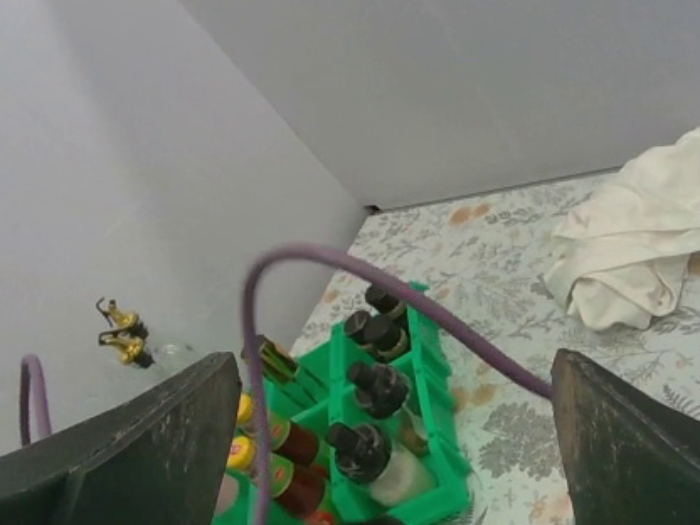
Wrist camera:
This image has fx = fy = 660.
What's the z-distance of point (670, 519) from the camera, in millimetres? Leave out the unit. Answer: 82
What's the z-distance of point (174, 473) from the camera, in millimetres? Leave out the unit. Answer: 108
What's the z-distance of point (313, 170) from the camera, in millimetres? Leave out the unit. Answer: 1209
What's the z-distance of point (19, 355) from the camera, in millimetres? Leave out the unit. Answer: 865
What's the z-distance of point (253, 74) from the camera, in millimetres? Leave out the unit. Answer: 1120
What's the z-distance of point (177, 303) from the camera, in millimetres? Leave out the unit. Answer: 1013
